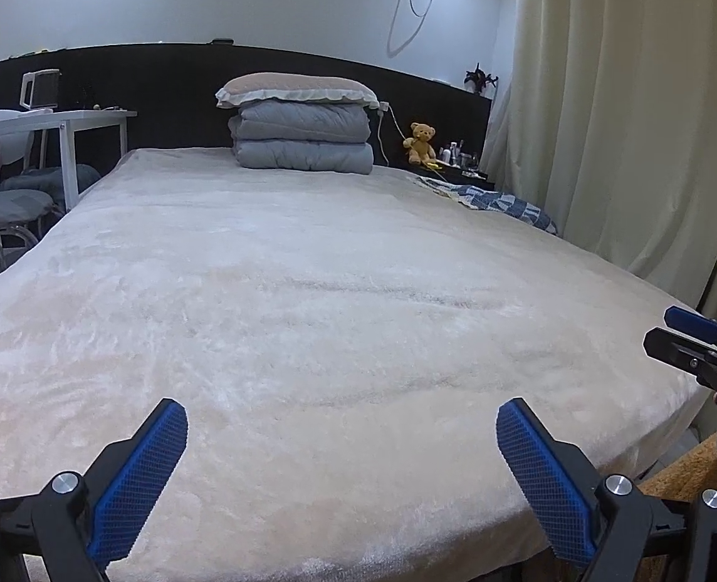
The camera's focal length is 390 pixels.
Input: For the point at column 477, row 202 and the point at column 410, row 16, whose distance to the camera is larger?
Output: point at column 410, row 16
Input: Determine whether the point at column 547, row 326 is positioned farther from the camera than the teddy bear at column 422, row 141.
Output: nope
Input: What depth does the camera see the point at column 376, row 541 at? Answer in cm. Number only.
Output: 22
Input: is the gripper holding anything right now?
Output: no, it's empty
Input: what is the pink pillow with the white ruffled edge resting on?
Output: it's on top of a stack of folded grey bedding.
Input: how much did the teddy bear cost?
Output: can't tell from a photo
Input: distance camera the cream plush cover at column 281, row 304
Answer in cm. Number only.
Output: 45
